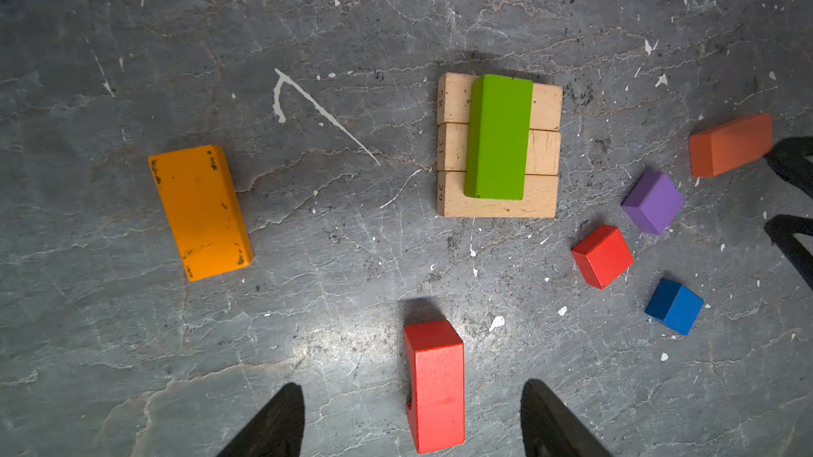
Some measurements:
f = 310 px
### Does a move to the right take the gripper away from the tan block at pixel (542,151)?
no

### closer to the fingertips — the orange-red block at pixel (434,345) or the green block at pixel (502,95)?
the orange-red block

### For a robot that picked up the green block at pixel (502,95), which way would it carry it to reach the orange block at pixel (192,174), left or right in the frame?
left

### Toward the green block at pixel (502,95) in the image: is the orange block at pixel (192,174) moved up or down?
up

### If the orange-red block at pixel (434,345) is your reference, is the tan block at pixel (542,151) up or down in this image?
up

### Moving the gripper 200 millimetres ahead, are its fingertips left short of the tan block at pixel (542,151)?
no

